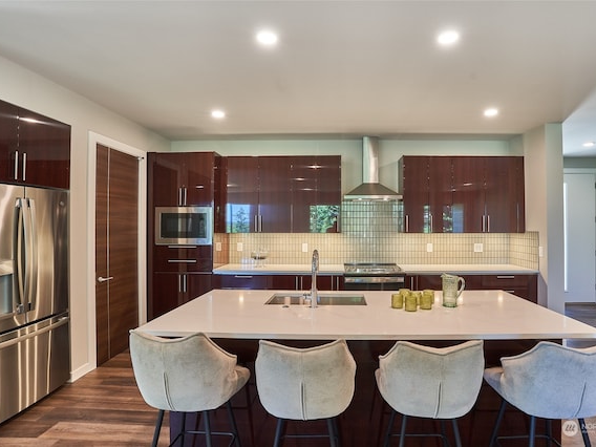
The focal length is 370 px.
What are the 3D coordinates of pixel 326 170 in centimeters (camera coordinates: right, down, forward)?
(37, -67, 467)

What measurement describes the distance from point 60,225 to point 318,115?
2.60 meters

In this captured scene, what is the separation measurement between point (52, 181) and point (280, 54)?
209 centimetres

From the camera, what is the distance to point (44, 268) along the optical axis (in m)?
2.93

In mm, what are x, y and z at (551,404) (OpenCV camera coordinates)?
(1164, 830, 1680)

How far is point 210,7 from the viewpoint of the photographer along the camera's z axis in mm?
2005

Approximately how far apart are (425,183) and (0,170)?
4.14m

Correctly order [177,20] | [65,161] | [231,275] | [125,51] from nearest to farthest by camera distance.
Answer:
[177,20] → [125,51] → [65,161] → [231,275]

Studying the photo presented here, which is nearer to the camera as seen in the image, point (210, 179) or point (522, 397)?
point (522, 397)

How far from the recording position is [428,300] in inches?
92.7

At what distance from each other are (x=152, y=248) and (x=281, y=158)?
1900mm

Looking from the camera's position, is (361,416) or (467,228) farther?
(467,228)

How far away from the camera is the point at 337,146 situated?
16.3 ft

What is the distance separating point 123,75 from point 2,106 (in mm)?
822

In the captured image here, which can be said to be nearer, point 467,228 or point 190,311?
point 190,311

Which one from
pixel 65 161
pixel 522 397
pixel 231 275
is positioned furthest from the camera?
pixel 231 275

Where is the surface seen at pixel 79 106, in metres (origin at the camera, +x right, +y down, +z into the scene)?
(-1.99, -1.07, 3.41)

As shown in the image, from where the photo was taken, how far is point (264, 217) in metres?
4.68

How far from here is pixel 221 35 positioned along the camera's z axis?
2.29m

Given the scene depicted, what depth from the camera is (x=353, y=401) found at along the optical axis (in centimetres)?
217

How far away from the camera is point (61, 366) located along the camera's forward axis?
314 cm

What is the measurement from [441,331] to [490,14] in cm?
173

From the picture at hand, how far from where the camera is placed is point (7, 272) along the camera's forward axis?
2.59m
